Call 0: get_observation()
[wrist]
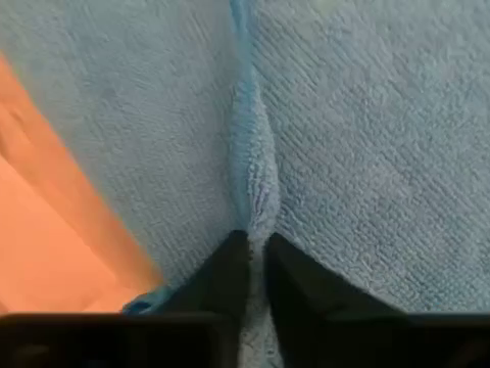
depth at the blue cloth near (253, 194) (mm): 107
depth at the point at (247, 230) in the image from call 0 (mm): 109
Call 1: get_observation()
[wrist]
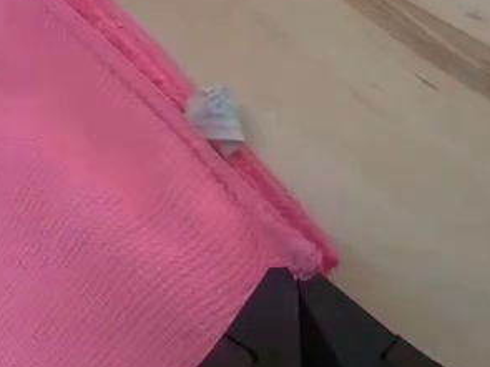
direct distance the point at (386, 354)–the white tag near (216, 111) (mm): 95
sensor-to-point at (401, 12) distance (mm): 149
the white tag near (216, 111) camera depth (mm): 150
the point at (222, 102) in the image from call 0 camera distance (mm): 106
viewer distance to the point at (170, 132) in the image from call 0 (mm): 108
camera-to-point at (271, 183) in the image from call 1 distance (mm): 144
